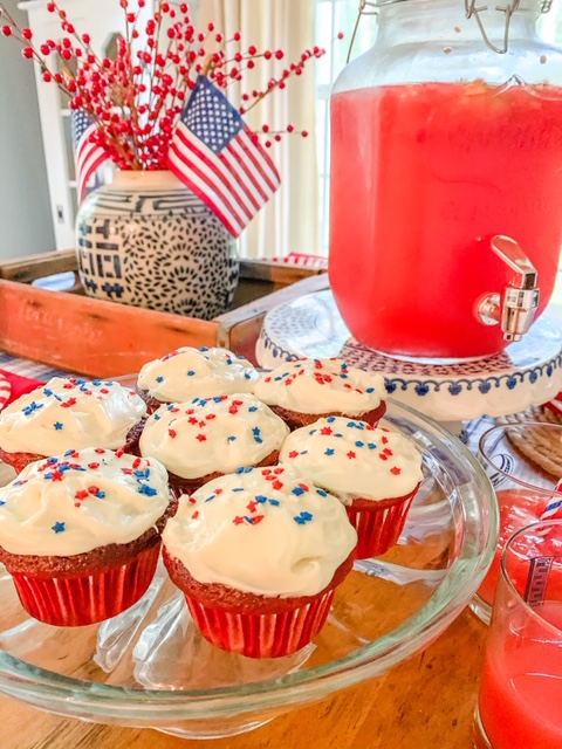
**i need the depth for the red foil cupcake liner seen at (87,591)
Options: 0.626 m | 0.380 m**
0.380 m

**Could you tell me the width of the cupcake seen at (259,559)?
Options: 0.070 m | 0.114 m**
0.070 m

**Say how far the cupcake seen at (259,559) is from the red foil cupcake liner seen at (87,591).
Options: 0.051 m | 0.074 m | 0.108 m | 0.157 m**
0.074 m

